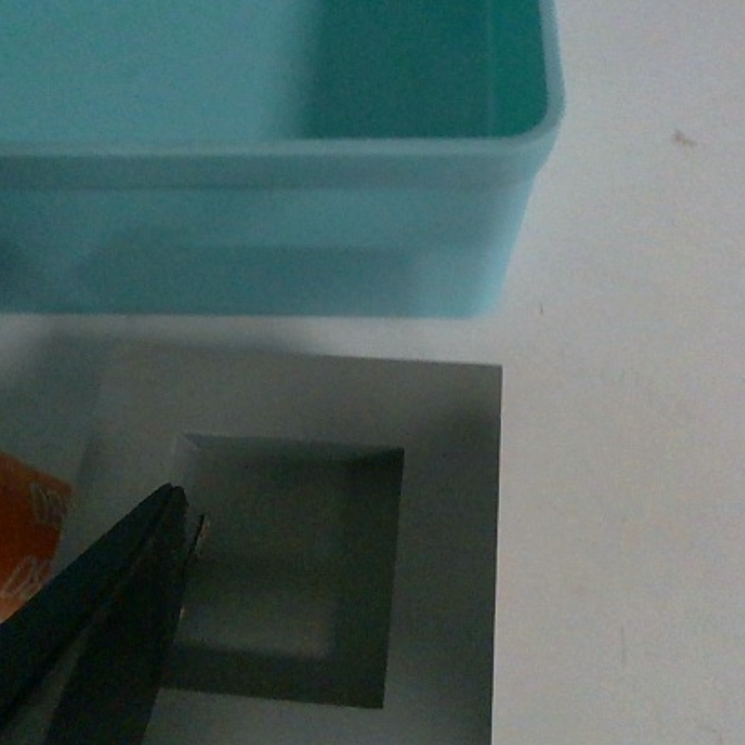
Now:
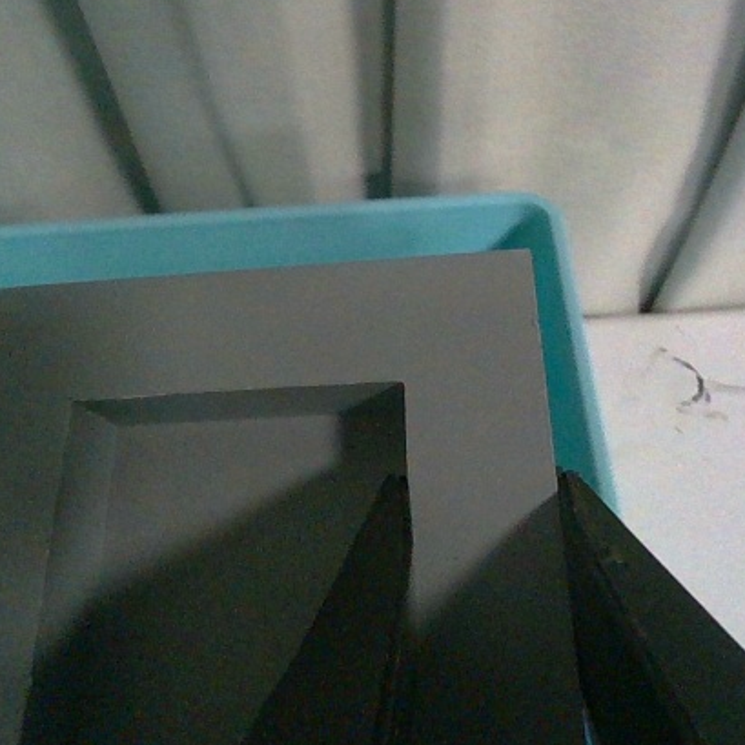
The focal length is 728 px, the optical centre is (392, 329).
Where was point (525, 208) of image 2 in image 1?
out of view
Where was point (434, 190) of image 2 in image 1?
out of view
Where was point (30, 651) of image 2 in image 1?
out of view
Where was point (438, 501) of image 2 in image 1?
moved
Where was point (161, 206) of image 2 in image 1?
out of view
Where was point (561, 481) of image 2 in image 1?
on the gripper
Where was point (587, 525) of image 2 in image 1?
on the gripper
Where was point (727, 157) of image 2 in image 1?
out of view
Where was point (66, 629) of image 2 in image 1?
on the gripper
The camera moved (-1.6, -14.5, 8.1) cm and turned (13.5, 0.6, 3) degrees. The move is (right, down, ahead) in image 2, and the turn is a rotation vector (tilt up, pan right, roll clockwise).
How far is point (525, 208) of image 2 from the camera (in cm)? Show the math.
Match in image 1: out of view, so can't triangulate
Depth by eye ≈ 23.0 cm
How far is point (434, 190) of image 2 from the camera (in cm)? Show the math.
Match in image 1: out of view, so can't triangulate
Depth by eye ≈ 24.5 cm
